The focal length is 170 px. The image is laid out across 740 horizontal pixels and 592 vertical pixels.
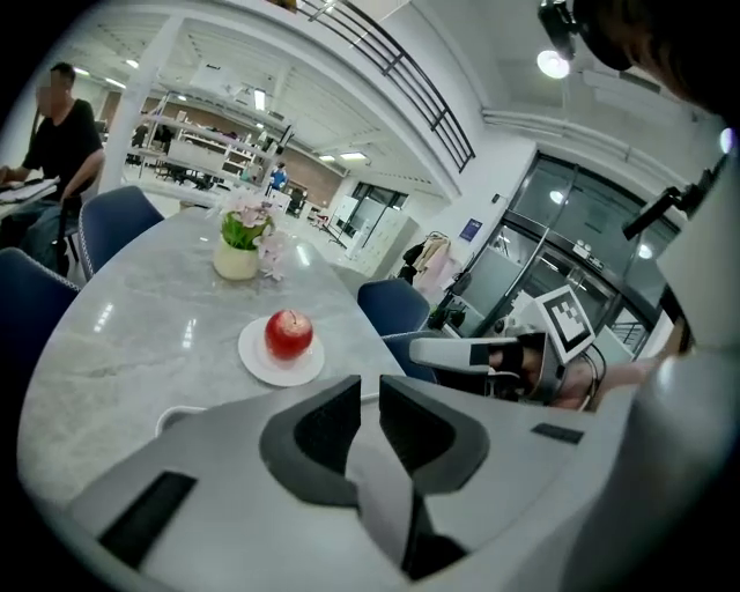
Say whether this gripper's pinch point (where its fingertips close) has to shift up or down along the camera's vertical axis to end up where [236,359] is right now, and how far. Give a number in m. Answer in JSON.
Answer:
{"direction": "down", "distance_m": 0.048}

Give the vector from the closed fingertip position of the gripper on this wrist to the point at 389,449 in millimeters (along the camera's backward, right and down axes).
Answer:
(-107, 23, 188)

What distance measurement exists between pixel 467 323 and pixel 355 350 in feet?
11.69

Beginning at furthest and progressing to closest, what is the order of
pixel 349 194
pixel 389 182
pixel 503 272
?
pixel 349 194, pixel 389 182, pixel 503 272

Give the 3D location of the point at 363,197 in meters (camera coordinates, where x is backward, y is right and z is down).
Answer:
(-5.363, -0.167, -3.185)

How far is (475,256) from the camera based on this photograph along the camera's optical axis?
122.19 inches

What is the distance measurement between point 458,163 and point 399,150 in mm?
1495

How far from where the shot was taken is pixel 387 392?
0.322 feet

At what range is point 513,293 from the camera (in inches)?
105.95

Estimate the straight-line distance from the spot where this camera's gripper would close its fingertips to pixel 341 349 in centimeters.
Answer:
27.9

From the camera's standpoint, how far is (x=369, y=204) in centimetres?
514.6

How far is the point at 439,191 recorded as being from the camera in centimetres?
336.3

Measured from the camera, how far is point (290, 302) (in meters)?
0.41

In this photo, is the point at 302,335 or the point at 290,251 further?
the point at 290,251

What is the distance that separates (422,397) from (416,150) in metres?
3.52

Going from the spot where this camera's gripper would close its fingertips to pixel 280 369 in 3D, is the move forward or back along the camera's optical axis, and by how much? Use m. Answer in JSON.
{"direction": "forward", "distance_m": 0.143}

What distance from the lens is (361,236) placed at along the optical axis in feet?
15.84

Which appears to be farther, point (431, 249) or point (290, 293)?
point (431, 249)

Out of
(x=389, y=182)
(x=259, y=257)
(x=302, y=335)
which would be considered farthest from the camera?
(x=389, y=182)

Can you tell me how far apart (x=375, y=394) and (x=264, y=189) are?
8.451 ft

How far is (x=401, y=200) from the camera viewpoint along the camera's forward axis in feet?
15.35

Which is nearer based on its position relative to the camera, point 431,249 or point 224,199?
point 224,199

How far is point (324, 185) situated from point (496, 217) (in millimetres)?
5193

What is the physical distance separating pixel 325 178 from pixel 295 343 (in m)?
6.47

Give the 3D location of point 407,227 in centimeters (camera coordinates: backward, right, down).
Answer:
(-389.3, 90.6, -154.7)

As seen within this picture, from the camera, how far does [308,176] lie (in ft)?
16.12

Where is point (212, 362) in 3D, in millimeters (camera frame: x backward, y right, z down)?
(-193, -225, 100)
